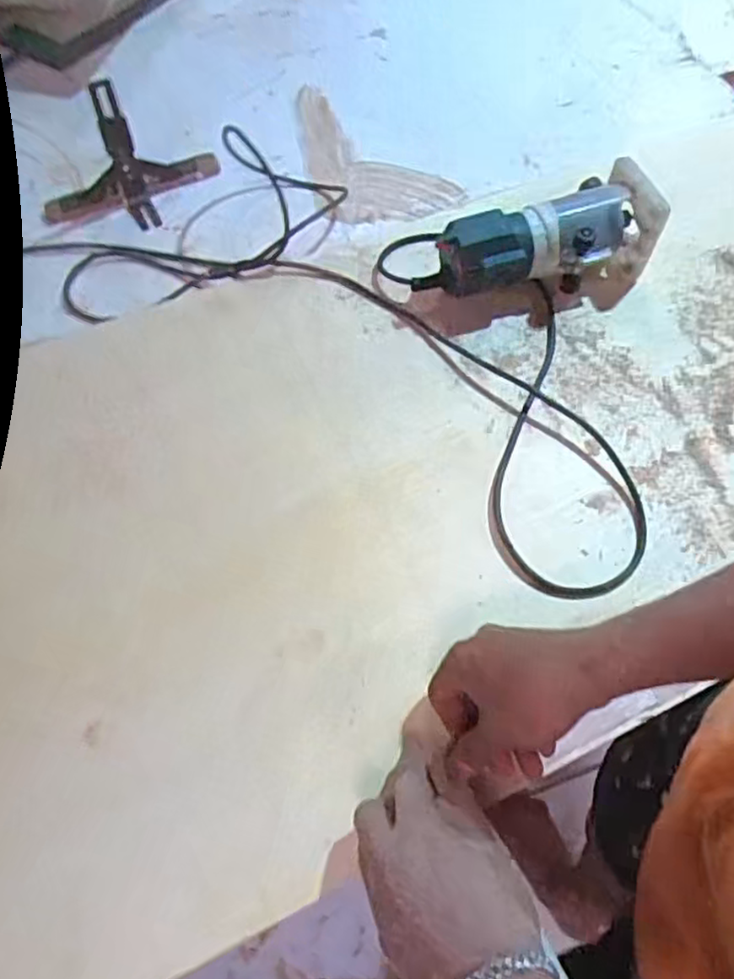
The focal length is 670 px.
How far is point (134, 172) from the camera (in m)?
0.658
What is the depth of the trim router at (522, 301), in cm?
64.9
